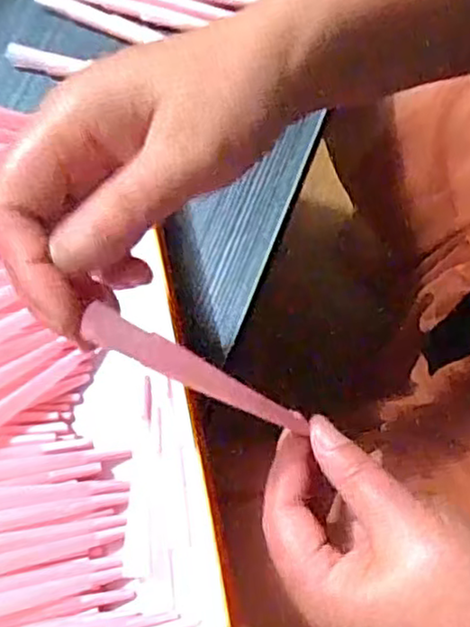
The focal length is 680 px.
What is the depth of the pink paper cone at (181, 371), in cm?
25.8
